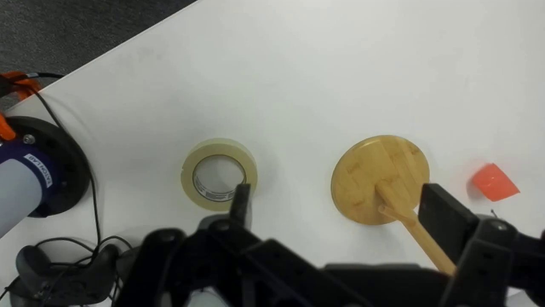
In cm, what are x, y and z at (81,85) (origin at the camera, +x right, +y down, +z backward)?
(-26.6, -9.5, -43.5)

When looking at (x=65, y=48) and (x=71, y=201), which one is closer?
(x=71, y=201)

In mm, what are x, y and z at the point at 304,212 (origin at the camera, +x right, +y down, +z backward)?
(54, 103, -544)

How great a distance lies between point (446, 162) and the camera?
523mm

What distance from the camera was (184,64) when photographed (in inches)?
17.06

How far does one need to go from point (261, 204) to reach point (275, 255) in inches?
17.43

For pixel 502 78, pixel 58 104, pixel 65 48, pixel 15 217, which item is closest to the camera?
pixel 15 217

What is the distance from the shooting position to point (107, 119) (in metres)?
0.454

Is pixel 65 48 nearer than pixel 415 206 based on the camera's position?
No

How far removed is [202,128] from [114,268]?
0.927 ft

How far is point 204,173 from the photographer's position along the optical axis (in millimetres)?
499

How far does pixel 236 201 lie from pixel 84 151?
0.429 meters

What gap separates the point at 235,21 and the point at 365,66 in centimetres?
19.4

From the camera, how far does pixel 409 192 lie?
52.5 cm

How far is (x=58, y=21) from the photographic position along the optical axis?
1091 mm

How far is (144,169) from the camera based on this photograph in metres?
0.488

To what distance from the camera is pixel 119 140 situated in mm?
466

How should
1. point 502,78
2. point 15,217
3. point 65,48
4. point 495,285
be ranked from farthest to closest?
1. point 65,48
2. point 502,78
3. point 15,217
4. point 495,285

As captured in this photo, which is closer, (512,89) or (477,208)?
(512,89)

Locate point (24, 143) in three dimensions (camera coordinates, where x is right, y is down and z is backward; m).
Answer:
(-0.347, -0.015, -0.437)

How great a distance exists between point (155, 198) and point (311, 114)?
0.285 meters

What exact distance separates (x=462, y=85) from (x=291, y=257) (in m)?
0.493

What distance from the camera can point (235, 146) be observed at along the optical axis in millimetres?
459
